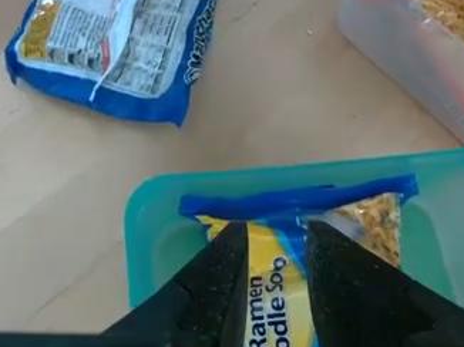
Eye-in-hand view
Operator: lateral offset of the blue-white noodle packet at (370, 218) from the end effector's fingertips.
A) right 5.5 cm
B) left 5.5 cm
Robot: A
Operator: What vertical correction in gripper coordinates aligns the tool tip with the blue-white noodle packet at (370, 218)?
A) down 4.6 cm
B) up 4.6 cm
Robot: A
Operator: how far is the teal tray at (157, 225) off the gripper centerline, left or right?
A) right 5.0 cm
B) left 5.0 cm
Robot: B
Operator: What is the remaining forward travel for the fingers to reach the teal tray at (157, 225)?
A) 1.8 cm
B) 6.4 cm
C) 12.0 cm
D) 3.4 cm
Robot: C
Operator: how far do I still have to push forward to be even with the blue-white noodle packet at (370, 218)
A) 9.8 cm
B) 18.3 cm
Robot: A
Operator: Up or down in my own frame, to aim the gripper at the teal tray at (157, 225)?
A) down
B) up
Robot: A
